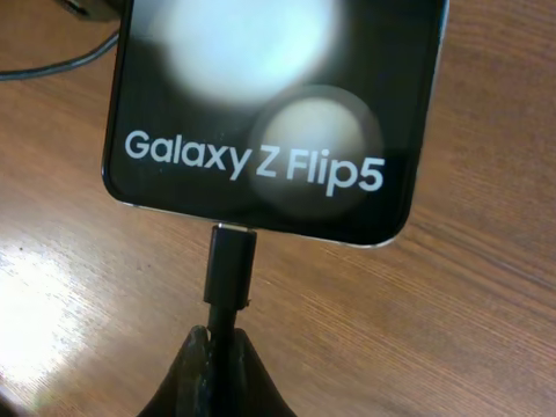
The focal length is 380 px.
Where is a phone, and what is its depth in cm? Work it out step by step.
Location: (275, 88)
Endpoints: (114, 82), (424, 126)
Size in pixels = √((424 − 114)² + (126 − 82)²) = 313 px
Physical size ≈ 6.8 cm
Distance from the camera = focal length × physical size / size in pixels = 380 × 6.8 / 313 = 8.3 cm
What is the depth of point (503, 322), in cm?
26.2
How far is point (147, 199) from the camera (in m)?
0.09
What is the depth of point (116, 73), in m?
0.09
